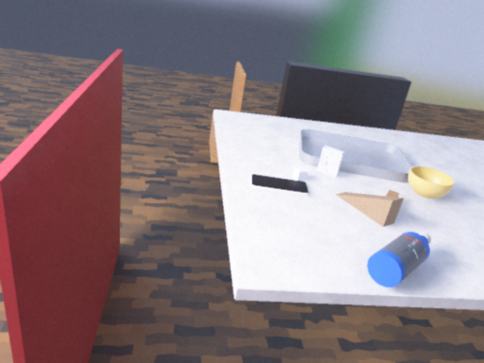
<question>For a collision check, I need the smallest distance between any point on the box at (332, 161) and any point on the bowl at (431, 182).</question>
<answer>19.8 cm</answer>
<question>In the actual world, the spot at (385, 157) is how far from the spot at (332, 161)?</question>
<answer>32.8 cm</answer>
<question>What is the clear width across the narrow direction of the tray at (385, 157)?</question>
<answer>25.9 cm</answer>
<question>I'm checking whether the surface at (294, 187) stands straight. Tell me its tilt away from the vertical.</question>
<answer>88°</answer>
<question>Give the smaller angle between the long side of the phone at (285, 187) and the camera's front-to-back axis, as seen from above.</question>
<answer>87°</answer>
